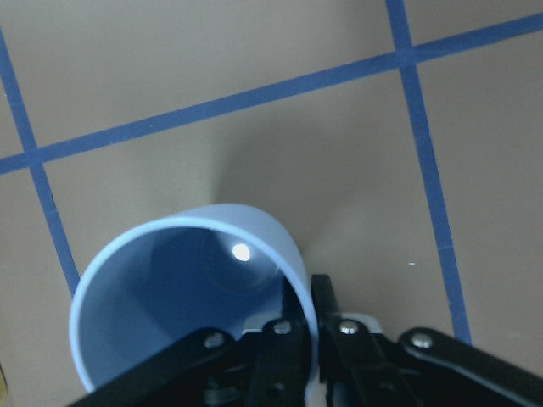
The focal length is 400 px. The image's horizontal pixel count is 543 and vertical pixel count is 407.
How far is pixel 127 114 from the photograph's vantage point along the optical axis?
24.8 centimetres

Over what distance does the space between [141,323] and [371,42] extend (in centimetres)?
19.5

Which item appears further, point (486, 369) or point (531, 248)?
point (531, 248)

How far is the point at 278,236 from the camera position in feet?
0.606

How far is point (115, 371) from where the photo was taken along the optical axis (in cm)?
15.3

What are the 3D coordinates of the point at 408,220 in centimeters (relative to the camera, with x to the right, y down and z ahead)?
(8.0, 1.2, 24.6)

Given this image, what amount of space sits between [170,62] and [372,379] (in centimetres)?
21.6

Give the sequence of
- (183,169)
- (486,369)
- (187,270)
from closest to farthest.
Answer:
1. (486,369)
2. (187,270)
3. (183,169)

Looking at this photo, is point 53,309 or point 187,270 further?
point 53,309

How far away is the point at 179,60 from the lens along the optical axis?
0.240 m

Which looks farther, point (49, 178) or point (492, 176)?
point (49, 178)

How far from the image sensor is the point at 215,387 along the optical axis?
0.104 m

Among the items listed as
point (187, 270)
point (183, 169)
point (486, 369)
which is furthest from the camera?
point (183, 169)

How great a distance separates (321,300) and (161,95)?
0.551ft

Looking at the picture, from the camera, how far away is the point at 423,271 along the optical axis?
0.821 feet

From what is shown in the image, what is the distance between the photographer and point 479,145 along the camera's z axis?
23.6 cm

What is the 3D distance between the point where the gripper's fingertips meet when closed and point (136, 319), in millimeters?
77

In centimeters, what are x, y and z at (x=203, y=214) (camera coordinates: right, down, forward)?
(-3.0, 0.5, 15.8)

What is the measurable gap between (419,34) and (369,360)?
7.93 inches

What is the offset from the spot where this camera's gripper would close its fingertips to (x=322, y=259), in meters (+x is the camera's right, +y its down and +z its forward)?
(0.017, -0.002, 0.095)

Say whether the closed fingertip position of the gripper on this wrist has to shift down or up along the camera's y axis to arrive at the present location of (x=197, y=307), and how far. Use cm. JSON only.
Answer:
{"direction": "down", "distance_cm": 1.9}

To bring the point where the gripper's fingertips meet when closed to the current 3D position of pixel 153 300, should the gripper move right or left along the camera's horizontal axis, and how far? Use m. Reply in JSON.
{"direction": "left", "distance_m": 0.072}

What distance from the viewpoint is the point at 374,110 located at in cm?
23.7

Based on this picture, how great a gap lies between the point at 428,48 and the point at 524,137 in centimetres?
7.7

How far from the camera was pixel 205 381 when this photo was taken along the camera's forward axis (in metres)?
0.103

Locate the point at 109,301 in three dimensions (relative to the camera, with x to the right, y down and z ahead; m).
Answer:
(-0.067, 0.039, 0.157)

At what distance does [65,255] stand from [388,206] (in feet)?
0.704
